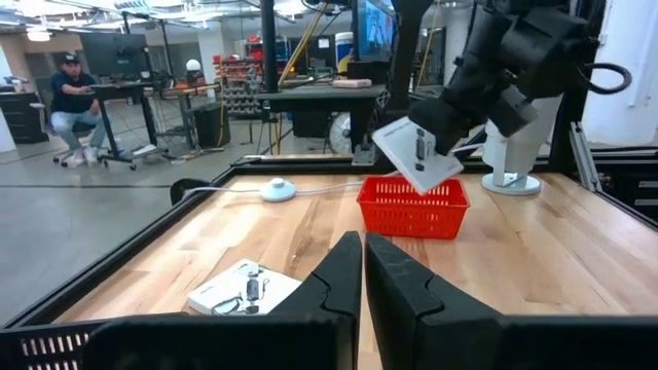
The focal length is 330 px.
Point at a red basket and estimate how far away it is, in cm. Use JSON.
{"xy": [405, 214], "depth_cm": 49.0}
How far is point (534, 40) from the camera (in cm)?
32.5
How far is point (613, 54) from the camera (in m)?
2.764
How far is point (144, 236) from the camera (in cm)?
52.0
